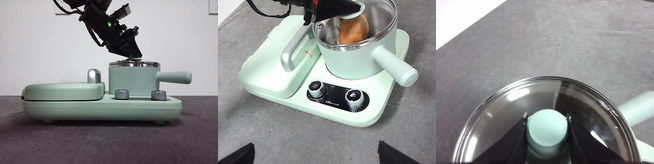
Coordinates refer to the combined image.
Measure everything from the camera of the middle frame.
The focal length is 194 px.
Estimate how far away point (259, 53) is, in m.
0.495
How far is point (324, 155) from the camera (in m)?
0.383
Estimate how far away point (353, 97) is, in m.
0.353
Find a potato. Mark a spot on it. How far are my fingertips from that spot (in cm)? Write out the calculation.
Where the fingertips would meet: at (317, 148), depth: about 12.3 cm
Potato: at (353, 29), depth: about 36.4 cm
Forward = object depth - fingertip depth = 36.4 - 12.3 = 24.1 cm
Right of the fingertips: about 6.9 cm
Down from the fingertips: about -16.4 cm
Total distance = sqrt(forward^2 + right^2 + down^2) = sqrt(24.1^2 + 6.9^2 + (-16.4)^2) = 30.0 cm
